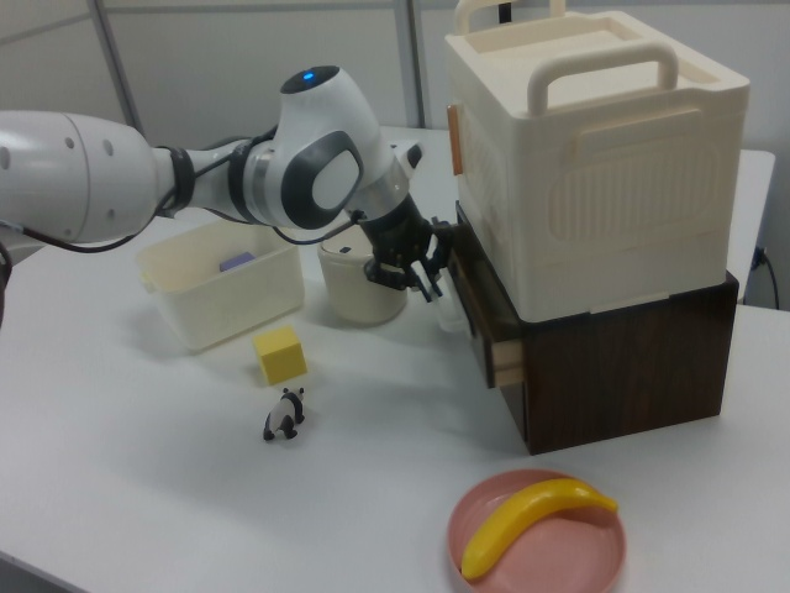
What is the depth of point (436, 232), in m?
0.970
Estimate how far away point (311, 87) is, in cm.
78.3
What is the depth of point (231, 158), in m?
0.823
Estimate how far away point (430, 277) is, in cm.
100.1
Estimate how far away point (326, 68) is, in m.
0.807
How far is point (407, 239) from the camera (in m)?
0.925
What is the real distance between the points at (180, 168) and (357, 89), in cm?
20.8
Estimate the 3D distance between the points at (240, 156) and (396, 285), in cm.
28.4
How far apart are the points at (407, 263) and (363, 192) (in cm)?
14.5
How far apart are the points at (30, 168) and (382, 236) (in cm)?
44.0
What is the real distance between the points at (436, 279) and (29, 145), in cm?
56.6
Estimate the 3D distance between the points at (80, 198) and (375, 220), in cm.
39.0
